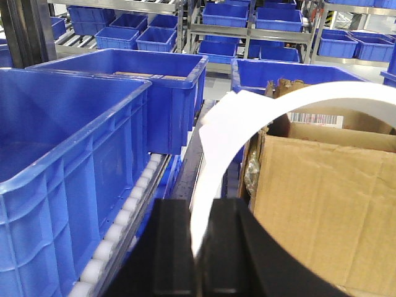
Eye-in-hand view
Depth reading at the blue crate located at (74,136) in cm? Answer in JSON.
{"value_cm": 30.6}
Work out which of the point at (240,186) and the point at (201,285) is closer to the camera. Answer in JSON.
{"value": "point at (201,285)"}
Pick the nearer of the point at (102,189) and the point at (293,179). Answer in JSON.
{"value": "point at (293,179)"}
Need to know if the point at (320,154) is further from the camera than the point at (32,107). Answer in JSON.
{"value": false}
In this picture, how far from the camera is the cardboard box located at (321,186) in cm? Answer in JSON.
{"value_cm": 29.7}
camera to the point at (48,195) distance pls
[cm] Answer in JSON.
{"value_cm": 26.7}
